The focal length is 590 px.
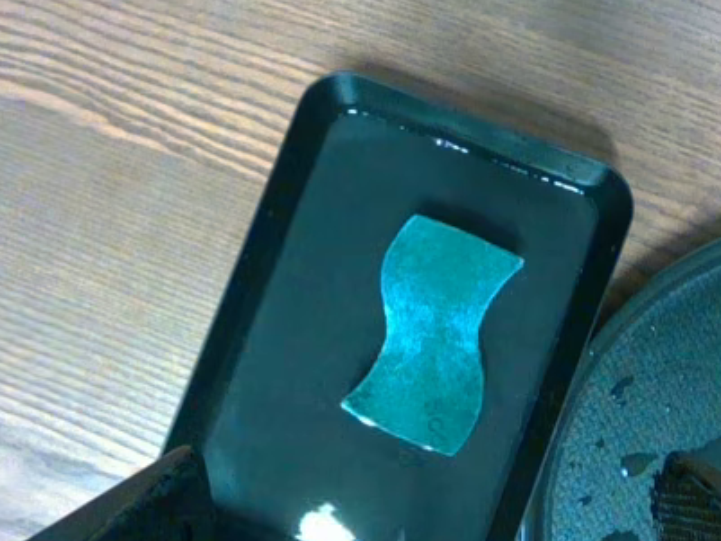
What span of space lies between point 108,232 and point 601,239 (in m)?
0.29

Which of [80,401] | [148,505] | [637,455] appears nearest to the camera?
[148,505]

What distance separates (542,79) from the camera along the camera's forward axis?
1.131 ft

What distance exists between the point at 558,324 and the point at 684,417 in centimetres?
9.0

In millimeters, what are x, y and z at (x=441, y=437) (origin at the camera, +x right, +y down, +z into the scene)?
(44, 89, 307)

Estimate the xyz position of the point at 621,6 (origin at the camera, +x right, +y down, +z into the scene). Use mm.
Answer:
(160, -162, 341)

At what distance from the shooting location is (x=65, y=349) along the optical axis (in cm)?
37.1

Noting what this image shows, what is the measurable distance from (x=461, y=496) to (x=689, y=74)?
0.29 metres

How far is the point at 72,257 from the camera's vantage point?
375 mm

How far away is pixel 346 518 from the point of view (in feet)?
1.11

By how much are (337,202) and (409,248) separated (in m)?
0.06

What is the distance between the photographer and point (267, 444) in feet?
1.14

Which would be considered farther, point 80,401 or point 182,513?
point 80,401

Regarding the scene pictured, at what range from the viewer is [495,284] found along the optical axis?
1.025 ft

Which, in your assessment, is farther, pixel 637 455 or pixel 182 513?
pixel 637 455

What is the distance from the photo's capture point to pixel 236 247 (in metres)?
0.36

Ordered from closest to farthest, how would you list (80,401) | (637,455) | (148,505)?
1. (148,505)
2. (637,455)
3. (80,401)

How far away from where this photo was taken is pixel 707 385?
12.36 inches

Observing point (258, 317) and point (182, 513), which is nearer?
point (182, 513)

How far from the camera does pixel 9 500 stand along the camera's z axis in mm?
369

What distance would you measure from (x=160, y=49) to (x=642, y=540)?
16.18 inches

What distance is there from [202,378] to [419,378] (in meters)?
0.12

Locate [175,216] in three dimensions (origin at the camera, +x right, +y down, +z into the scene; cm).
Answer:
(-11.0, -3.3, 36.9)
